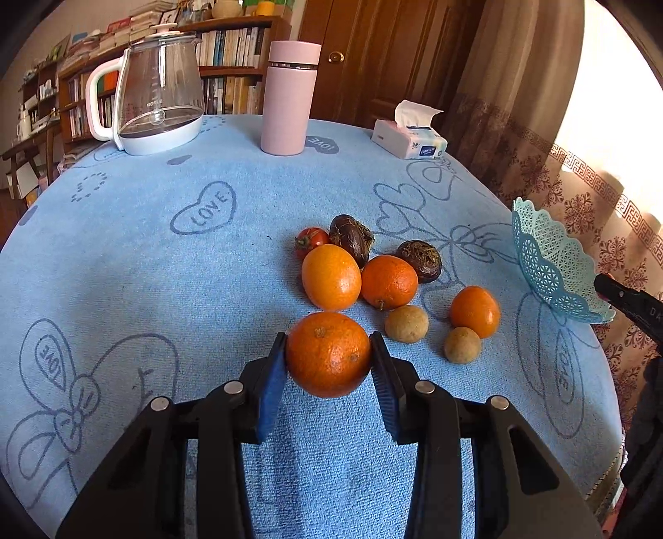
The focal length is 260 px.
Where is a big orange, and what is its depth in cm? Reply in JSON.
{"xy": [327, 348], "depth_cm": 9.6}
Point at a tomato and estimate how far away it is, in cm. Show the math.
Location: (311, 236)
Edges: (295, 250), (324, 230)
Size in the image = √((324 − 295)² + (250 − 230)²) = 35 px
Real size ≈ 2.5 cm
Distance from the camera = focal length × real size ÷ size in the image = 260 × 2.5 ÷ 35 = 18.6 cm
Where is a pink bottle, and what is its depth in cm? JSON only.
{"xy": [293, 60], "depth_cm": 21.6}
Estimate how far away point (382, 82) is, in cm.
96.5
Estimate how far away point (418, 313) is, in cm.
15.0
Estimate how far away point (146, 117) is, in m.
0.236
